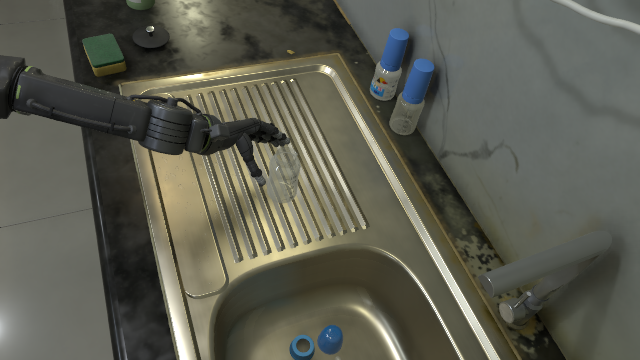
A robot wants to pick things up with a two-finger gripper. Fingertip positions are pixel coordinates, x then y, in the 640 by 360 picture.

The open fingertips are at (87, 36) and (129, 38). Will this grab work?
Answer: No

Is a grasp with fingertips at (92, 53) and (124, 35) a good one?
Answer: No

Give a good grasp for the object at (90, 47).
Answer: [[84, 62], [125, 54]]

